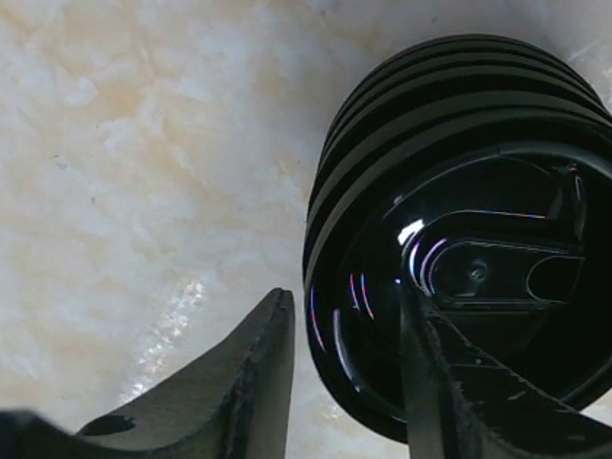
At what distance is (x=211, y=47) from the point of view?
0.653 ft

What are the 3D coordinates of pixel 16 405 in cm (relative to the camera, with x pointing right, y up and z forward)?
(-13.7, -8.4, 30.7)

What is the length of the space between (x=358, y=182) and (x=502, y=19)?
8.4cm

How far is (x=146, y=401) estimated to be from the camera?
0.086 meters

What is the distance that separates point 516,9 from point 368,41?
0.148ft

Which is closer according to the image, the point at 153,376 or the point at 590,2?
the point at 590,2

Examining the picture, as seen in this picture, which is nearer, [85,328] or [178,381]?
[178,381]

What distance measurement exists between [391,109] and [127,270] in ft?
0.472

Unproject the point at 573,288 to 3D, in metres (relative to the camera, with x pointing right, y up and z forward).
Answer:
(0.067, -0.015, 0.153)

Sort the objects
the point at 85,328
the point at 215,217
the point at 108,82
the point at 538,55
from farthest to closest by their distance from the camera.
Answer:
the point at 85,328 > the point at 215,217 > the point at 108,82 > the point at 538,55

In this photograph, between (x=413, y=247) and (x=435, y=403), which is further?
(x=413, y=247)

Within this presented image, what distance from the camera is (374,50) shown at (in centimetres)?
19.3

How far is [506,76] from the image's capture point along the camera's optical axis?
14.6 centimetres

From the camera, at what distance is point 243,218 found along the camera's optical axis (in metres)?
0.234

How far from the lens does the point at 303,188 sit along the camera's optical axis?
8.81 inches

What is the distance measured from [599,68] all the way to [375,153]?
0.094 metres

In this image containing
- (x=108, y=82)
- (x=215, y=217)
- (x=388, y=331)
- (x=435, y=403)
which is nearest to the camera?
(x=435, y=403)

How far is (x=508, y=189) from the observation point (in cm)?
14.0

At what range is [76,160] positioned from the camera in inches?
8.96

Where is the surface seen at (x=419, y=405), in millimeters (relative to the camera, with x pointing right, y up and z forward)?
(19, -30, 106)

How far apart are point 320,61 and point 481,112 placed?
0.077 m

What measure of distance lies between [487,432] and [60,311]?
23.6cm

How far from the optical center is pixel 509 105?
0.134m
